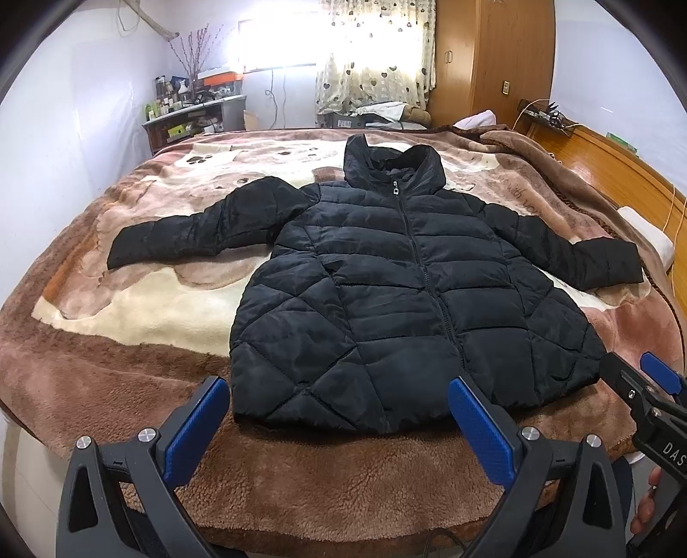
Camera distance of the blanket at x=142, y=309 (centimeters)? Leave out the unit. -> 34.0
Less than 30 cm between the lens and the spot at x=322, y=174? True or false? -> false
Give the pixel coordinates of the black puffer jacket. -> x=399, y=296
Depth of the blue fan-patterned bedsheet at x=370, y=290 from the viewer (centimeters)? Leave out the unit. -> not found
Depth reading at the spot at x=281, y=223 (centimeters)? Leave out the unit. -> 44.5
